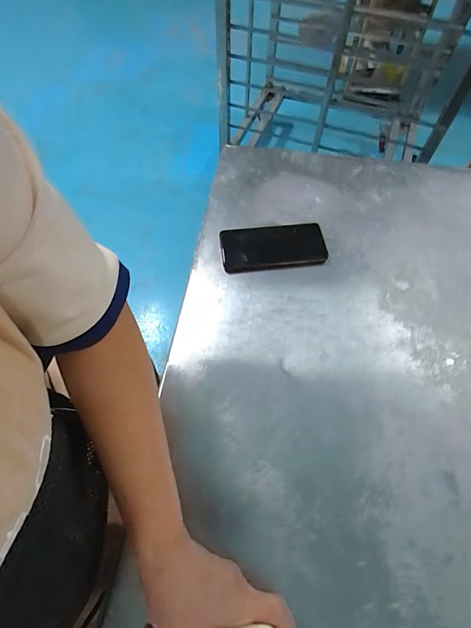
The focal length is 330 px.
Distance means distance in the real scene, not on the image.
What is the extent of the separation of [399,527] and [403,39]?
7.043ft

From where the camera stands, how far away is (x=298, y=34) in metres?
1.52

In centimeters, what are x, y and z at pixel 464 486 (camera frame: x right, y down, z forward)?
(24.9, 18.8, 36.0)

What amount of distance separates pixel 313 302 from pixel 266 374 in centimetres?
12.6

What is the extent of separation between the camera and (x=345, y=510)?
13.51 inches

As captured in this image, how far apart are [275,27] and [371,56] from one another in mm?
533

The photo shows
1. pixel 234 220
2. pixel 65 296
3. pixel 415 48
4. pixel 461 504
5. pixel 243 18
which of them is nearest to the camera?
pixel 65 296

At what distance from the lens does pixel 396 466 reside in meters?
0.37

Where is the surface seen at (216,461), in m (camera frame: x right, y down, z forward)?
(-0.022, 0.165, 0.371)

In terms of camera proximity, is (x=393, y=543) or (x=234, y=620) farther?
(x=393, y=543)

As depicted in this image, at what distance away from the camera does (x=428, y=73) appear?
1568 mm

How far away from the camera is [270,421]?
1.283 feet

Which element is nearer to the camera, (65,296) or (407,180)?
(65,296)

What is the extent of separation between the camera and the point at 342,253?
1.669 feet

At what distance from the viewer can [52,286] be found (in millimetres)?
220

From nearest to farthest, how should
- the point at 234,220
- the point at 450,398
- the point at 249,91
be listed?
the point at 450,398 < the point at 234,220 < the point at 249,91

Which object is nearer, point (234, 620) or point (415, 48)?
point (234, 620)

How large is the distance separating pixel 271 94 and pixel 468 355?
1801mm

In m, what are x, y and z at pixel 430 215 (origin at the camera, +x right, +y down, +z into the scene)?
(0.322, -0.162, 0.545)

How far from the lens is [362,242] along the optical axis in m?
0.51

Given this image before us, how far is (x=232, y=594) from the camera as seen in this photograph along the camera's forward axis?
10.53 inches

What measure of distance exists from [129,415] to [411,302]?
39.4 centimetres

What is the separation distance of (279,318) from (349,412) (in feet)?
0.48
